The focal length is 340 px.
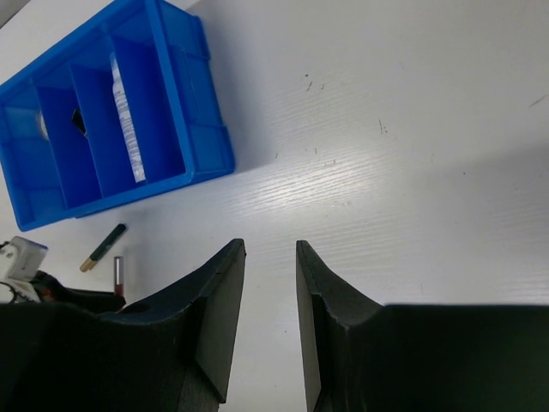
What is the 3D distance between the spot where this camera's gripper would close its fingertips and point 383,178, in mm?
212

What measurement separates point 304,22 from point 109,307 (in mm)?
444

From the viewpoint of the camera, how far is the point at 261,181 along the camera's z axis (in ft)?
1.277

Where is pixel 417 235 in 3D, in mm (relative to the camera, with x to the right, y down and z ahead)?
(129, 31, 322)

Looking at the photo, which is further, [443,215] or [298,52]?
[298,52]

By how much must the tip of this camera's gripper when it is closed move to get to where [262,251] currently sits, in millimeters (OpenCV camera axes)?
(-17, 37, 252)

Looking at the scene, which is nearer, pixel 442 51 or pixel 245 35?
pixel 442 51

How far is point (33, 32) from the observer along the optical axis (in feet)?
1.755

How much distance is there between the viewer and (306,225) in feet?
1.220

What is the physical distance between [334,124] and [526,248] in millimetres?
204

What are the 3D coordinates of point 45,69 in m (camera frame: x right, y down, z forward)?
(-0.297, -0.169, 0.417)

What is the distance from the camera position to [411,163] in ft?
1.033

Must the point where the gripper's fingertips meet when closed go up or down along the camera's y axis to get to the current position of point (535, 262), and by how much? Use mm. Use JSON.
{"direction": "down", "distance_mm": 31}

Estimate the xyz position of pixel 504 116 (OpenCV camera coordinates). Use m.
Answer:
(0.186, -0.073, 0.278)

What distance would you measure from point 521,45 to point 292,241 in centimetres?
27.3

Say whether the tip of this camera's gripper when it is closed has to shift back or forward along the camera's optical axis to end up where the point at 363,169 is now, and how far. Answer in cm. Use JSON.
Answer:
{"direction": "forward", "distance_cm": 18.6}

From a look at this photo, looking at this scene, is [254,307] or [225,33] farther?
[254,307]

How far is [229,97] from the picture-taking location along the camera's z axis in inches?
15.41

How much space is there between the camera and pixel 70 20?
49.4cm

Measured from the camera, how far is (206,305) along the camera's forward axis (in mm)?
79

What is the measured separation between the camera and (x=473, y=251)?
0.302 meters

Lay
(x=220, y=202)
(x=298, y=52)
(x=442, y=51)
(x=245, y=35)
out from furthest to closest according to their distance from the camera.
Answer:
(x=220, y=202) → (x=245, y=35) → (x=298, y=52) → (x=442, y=51)

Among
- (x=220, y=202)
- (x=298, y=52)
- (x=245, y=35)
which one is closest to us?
(x=298, y=52)

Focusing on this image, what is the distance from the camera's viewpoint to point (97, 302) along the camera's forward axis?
0.455 metres

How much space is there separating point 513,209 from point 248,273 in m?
0.285

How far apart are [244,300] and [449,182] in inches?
10.76

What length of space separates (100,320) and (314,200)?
1.079 feet
